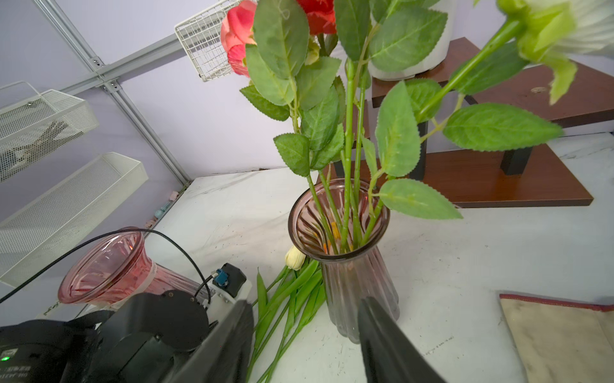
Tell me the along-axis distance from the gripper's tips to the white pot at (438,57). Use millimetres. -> 277 mm.
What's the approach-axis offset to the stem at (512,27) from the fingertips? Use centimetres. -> 6.8 cm.
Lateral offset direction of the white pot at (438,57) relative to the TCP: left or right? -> Right.
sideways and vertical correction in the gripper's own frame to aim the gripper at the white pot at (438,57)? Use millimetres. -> Right: 182 mm, up: 105 mm.
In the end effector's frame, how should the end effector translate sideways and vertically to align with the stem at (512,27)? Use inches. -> Right: 4.1 in, up: 4.2 in.
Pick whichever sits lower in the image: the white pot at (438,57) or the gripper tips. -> The gripper tips.
